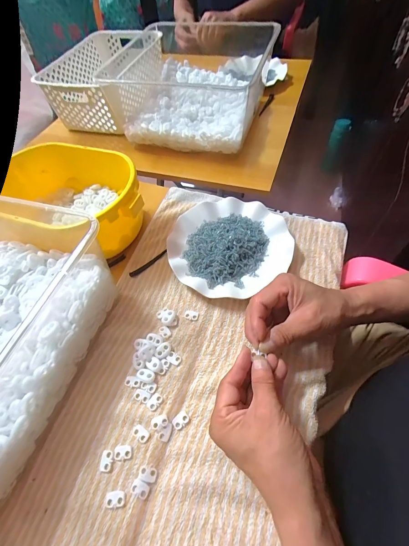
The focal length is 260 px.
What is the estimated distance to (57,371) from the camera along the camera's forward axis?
282mm

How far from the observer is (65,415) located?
31.2 centimetres

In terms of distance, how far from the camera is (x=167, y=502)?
258 mm

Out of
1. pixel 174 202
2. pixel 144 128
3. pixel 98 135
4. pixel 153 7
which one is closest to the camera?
pixel 174 202

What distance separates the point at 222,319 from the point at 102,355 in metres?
0.16

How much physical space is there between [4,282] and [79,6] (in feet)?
4.46

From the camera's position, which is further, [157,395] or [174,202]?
[174,202]

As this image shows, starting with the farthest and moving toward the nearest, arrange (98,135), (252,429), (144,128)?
(98,135)
(144,128)
(252,429)

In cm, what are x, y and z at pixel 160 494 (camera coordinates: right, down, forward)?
(-4.3, 21.9, 26.1)

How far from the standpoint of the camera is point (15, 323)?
12.50 inches

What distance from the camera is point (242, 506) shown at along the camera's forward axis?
0.823 feet

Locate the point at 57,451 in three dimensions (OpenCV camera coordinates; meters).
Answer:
(-0.162, 0.197, 0.292)

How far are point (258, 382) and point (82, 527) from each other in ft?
0.71

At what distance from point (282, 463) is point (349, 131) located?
1.34m

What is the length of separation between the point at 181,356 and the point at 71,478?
0.17 metres

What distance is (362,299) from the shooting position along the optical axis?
286 mm

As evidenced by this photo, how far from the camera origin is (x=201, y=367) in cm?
32.6

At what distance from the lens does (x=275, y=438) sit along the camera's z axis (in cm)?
21.4

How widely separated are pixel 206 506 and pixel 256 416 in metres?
0.11

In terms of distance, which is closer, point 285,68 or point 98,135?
point 98,135

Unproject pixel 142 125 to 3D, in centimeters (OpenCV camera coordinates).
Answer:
(-12.7, -30.3, 54.5)

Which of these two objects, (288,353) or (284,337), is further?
(288,353)

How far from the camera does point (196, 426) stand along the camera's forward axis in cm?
29.1
